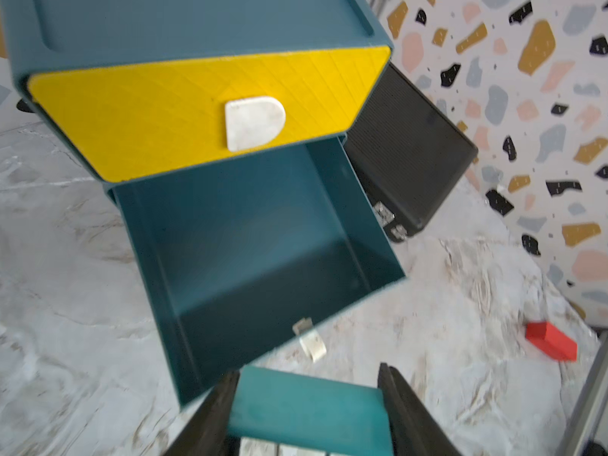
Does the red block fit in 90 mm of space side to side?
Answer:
Yes
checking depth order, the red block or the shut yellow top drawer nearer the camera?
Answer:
shut yellow top drawer
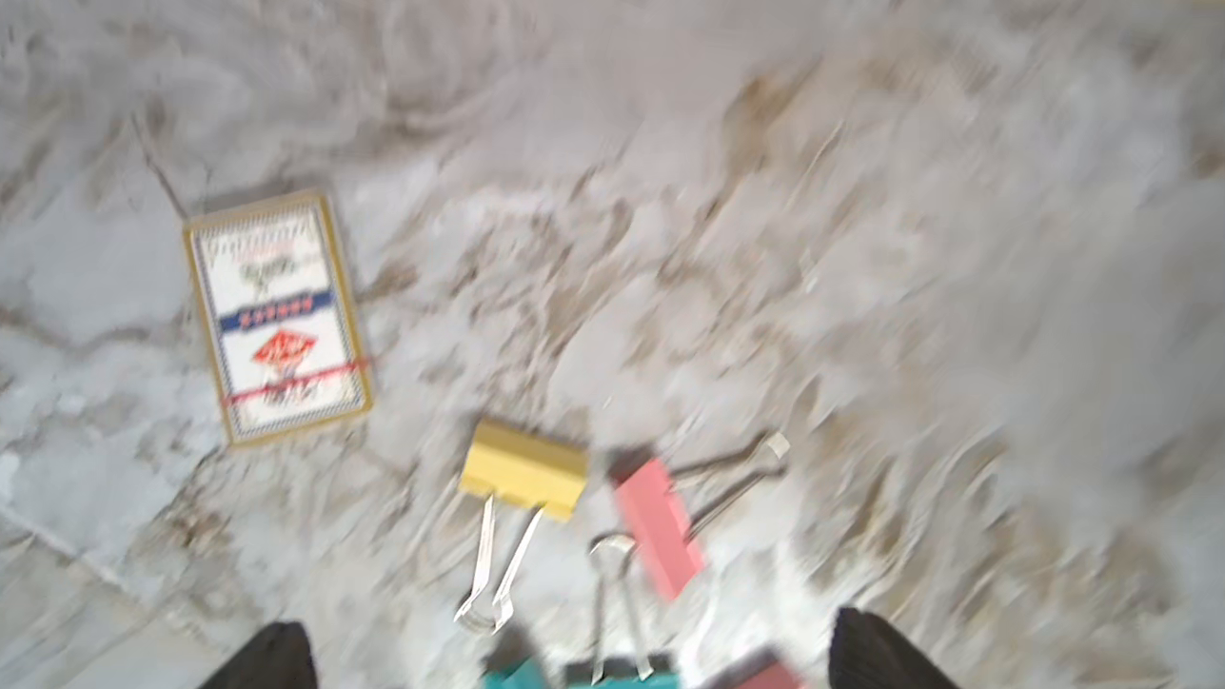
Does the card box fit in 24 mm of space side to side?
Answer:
No
